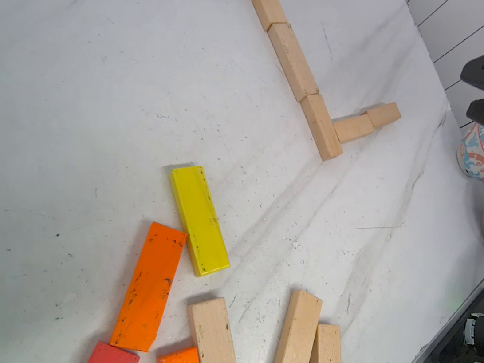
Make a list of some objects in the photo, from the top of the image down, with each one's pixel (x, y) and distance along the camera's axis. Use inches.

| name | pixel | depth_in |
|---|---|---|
| natural wooden block | [296, 69] | 14.0 |
| natural wooden block | [379, 116] | 16.5 |
| natural wooden block | [319, 121] | 14.0 |
| natural wooden block | [354, 128] | 15.2 |
| yellow wooden block | [209, 254] | 10.0 |
| orange wooden block | [137, 327] | 8.5 |

